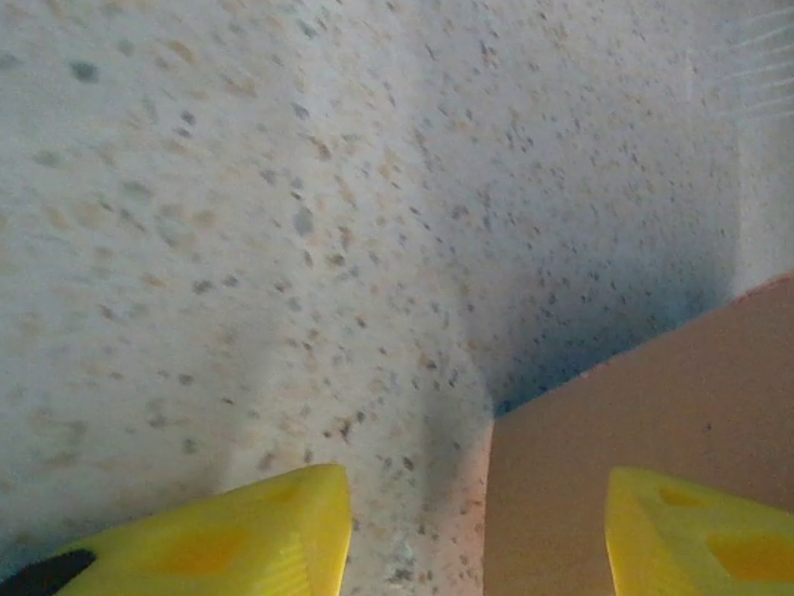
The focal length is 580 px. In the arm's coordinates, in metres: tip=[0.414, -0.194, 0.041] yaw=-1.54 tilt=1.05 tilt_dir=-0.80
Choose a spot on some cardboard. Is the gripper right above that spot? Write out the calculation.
Cardboard: at (793, 399)
Where the gripper would land: (360, 475)
Offset right in the image: about 0.035 m
Offset up in the image: about 0.016 m
Image right, in the arm's axes = (cos(yaw), sin(yaw)) = (cos(-1.54), sin(-1.54)) = (0.031, -1.000)
Image up, in the arm's axes = (-sin(yaw), cos(yaw)) = (1.000, 0.031)
Move = offset right * image right + offset up * image up = 0.035 * (0.031, -1.000) + 0.016 * (1.000, 0.031) = (0.017, -0.035) m
Target = tip + move = (0.414, -0.194) + (0.017, -0.035) = (0.431, -0.229) m
Distance to move = sqrt(0.017^2 + (-0.035)^2) = 0.039 m
Lined up (within 0.02 m)? 0.039 >= 0.02, so no
